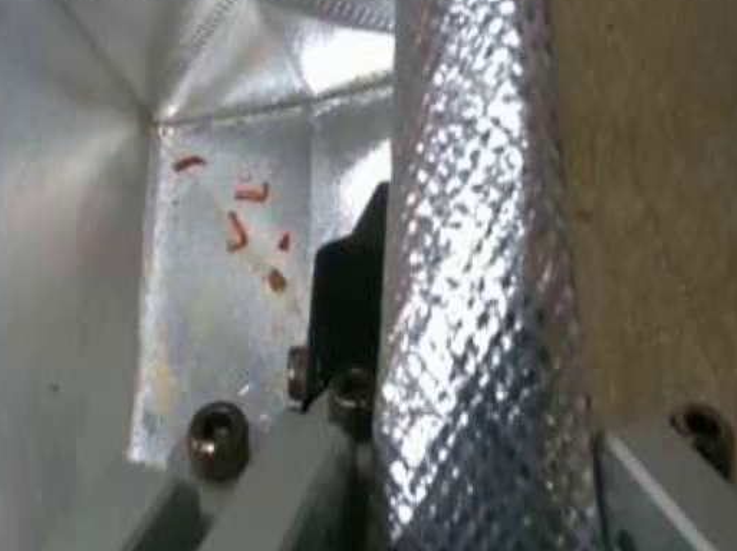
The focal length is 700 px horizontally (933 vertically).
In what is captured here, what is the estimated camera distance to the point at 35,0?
10.58 inches

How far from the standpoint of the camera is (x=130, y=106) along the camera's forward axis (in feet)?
1.065

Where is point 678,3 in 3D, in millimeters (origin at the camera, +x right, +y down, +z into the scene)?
(284, -187, 630)

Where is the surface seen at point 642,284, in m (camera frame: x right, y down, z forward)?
(0.205, 0.005, 0.527)

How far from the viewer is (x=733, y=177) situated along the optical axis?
55.1cm

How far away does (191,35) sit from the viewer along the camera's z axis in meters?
0.295

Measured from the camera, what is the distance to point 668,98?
0.589 m

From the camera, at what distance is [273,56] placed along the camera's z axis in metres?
0.296

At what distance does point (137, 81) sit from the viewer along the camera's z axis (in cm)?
32.2

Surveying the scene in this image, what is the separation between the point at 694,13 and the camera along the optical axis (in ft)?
2.042

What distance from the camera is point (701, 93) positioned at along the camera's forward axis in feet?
1.924

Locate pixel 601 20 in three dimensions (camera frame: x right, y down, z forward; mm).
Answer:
(215, -177, 635)
